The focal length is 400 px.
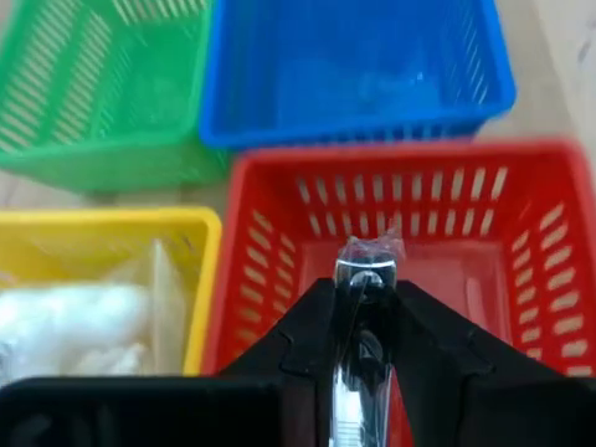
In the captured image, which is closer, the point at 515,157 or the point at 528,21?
the point at 515,157

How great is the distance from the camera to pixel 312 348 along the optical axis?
0.07 m

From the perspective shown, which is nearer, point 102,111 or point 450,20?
point 450,20

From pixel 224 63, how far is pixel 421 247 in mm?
112

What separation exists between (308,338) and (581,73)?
7.89 inches

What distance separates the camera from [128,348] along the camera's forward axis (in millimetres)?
141

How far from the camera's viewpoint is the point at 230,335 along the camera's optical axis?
12.8cm

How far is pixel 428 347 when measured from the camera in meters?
0.07

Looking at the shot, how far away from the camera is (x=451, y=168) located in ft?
0.43

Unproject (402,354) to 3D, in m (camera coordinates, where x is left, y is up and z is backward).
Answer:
(-0.023, -0.028, -0.087)

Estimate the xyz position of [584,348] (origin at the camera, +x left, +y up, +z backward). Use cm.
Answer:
(-7.9, -3.4, -10.6)

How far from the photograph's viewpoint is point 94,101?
0.24 m

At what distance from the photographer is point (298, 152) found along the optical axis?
13.5cm

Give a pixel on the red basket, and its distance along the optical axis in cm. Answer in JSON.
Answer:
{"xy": [419, 168], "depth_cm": 13.1}

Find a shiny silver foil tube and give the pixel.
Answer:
(366, 263)

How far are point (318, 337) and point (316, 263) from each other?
106 mm

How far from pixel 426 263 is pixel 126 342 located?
118 millimetres

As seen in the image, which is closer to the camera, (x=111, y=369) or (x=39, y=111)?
(x=111, y=369)

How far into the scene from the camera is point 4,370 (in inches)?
4.30
